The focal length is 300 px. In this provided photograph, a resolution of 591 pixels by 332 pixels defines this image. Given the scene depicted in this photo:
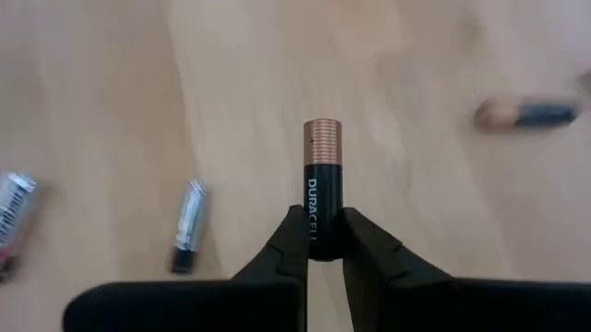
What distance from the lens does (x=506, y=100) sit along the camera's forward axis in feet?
0.57

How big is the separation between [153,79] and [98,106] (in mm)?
33

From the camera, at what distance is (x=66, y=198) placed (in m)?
0.15

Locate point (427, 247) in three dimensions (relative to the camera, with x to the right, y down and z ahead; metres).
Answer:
(0.065, 0.040, 0.150)

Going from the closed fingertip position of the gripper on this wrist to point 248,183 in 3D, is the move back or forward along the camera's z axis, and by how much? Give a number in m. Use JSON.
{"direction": "forward", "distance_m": 0.046}

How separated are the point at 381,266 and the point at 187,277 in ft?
0.36

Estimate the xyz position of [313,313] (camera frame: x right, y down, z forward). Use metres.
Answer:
(0.007, 0.068, 0.139)

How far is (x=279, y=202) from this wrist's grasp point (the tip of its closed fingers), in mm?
48

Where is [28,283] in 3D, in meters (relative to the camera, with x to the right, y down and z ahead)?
(-0.126, 0.054, 0.139)

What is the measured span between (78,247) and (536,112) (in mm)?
245

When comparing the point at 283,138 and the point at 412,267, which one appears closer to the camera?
the point at 412,267

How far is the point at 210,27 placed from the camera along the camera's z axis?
181 mm

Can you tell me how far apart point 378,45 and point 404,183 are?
86mm

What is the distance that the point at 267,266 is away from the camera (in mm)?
65

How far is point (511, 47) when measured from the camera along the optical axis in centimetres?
18.4

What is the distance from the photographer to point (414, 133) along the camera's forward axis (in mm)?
166

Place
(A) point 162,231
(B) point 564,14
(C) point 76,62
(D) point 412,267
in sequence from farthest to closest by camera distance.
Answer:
(B) point 564,14 → (C) point 76,62 → (A) point 162,231 → (D) point 412,267

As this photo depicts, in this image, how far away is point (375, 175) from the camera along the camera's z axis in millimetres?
159

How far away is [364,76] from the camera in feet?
0.57

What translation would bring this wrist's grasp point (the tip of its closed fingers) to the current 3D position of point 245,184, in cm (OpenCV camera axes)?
(-3.8, -0.9, 4.6)

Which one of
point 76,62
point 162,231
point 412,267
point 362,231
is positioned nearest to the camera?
point 412,267

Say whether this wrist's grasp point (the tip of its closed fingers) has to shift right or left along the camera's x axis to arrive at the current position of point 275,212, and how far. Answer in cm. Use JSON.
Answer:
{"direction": "left", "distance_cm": 2.2}

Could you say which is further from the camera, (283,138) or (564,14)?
(564,14)

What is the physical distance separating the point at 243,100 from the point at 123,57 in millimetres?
76

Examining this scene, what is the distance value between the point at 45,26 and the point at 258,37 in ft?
0.41

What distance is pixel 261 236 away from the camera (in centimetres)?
14.8

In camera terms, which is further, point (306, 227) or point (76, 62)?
point (76, 62)
